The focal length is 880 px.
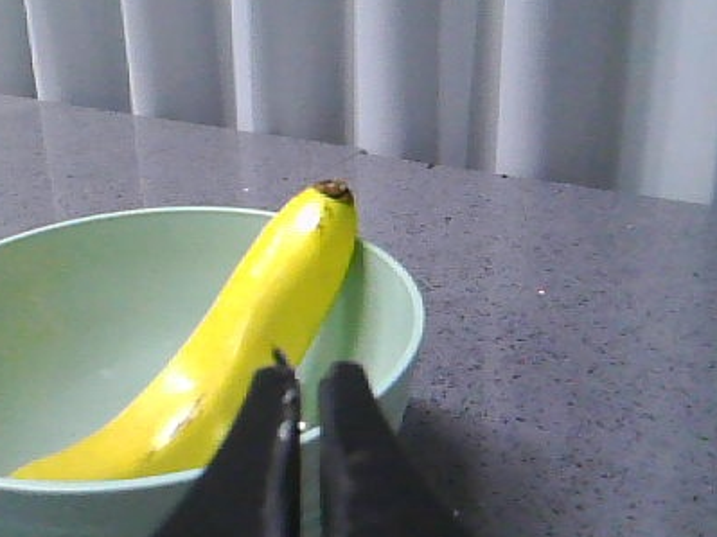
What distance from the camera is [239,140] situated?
82.9 centimetres

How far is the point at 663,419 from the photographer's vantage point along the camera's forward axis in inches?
16.66

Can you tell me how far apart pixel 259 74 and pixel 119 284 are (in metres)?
0.48

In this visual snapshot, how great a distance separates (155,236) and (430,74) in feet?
1.38

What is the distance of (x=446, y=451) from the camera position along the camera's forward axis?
0.40 m

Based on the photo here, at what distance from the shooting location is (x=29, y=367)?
0.38 m

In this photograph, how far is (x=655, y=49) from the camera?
26.06 inches

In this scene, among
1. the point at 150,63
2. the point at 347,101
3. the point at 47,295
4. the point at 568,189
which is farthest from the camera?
the point at 150,63

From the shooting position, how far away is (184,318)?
40.4 cm

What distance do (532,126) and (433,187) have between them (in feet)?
0.33

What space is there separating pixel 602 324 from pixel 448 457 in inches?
6.08

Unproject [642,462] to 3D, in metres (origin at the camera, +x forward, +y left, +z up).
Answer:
(0.394, -0.120, -0.081)

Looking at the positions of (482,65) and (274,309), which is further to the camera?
(482,65)

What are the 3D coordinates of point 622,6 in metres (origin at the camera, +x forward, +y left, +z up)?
(0.663, -0.198, 0.197)

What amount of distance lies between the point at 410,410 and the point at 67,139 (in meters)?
0.55

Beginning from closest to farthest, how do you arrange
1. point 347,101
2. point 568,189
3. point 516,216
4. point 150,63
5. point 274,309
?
point 274,309 < point 516,216 < point 568,189 < point 347,101 < point 150,63

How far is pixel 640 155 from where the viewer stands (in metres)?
0.70

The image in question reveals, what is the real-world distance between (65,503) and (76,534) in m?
0.01

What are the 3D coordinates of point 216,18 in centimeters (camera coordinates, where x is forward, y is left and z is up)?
(84.3, 14.0, 24.6)

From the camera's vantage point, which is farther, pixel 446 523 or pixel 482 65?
pixel 482 65

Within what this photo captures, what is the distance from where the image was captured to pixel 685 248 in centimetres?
59.6

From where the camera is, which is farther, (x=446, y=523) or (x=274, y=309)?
(x=274, y=309)

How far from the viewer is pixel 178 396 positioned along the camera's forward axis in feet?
1.09
